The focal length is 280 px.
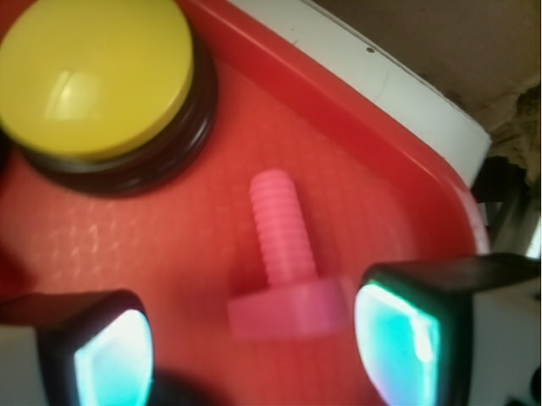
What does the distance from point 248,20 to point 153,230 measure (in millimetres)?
94

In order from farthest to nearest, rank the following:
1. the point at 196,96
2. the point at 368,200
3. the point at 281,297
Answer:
the point at 368,200 > the point at 196,96 > the point at 281,297

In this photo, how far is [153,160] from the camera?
0.100 m

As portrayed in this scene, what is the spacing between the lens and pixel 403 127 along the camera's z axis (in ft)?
0.364

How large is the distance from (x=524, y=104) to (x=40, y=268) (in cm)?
23.7

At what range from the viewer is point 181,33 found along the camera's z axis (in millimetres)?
91

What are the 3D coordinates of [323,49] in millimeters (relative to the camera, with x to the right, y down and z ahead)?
(33, -79, 137)

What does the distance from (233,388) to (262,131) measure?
108 millimetres

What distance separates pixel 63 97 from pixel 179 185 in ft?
0.166

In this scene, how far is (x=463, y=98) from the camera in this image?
0.146 meters

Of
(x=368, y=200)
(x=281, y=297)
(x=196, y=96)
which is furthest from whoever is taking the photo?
(x=368, y=200)

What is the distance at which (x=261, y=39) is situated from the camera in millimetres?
109

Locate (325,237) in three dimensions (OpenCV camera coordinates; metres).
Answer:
(0.029, 0.013, 0.121)

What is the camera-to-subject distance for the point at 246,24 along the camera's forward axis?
109 millimetres

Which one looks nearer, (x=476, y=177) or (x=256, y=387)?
(x=256, y=387)

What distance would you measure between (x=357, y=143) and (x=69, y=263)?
129mm

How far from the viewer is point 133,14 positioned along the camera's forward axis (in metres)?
0.087

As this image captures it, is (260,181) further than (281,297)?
Yes

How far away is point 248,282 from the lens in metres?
0.115

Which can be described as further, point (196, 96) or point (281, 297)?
point (196, 96)

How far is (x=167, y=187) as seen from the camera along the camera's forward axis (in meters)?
0.116

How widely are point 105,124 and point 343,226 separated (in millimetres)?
99

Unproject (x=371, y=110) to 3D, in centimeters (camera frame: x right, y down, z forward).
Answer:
(4.5, -3.9, 11.0)
